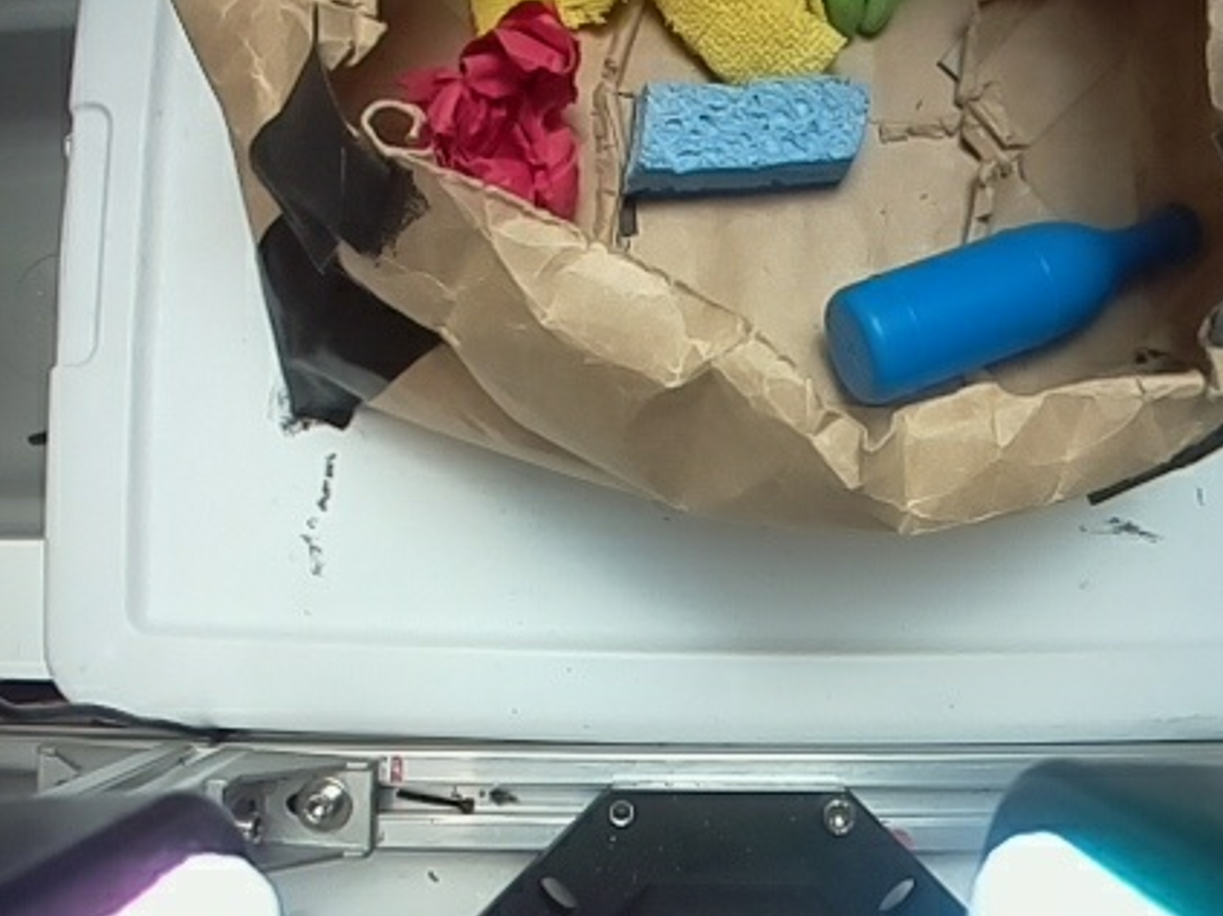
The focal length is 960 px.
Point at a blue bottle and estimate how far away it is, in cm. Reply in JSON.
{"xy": [938, 319], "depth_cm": 25.8}
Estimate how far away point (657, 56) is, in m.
0.298
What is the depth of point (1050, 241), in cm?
26.5
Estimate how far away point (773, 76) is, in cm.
28.9
